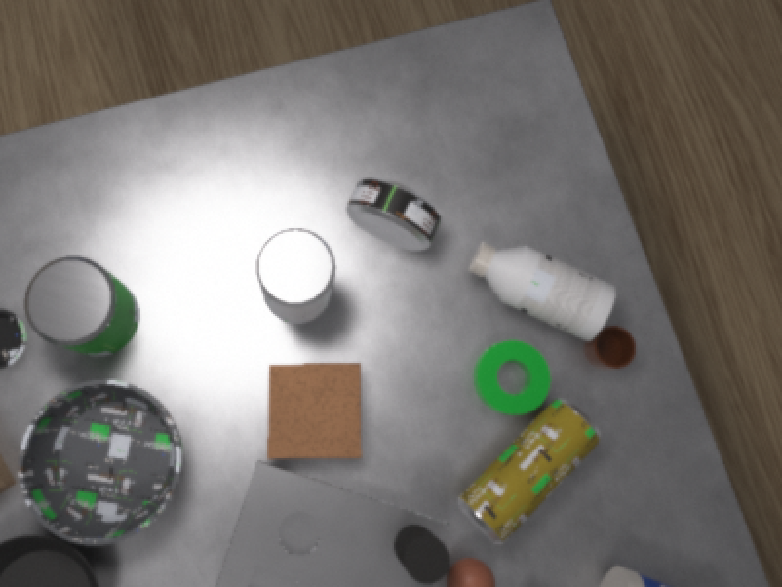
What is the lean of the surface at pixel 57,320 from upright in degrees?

90

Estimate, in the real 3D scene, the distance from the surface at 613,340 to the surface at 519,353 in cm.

9.8

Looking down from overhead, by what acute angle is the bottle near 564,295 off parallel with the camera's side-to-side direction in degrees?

24

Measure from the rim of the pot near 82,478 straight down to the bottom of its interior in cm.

5.8

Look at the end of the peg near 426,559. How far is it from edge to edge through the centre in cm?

3.7

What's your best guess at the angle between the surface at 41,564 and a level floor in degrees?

0

